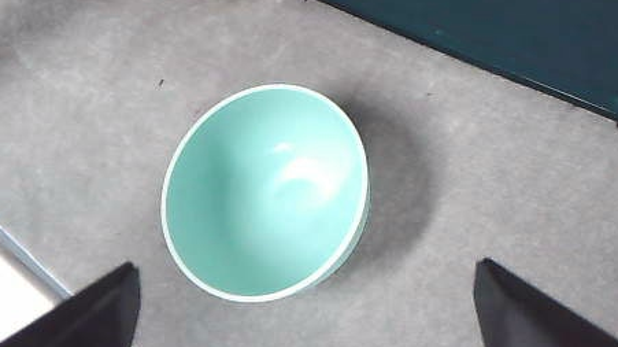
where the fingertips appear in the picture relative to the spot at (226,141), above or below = below
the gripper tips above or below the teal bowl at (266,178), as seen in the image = below
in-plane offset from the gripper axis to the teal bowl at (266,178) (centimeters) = 2.6 to the left; 9.5 down
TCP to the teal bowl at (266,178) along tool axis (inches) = 9.7
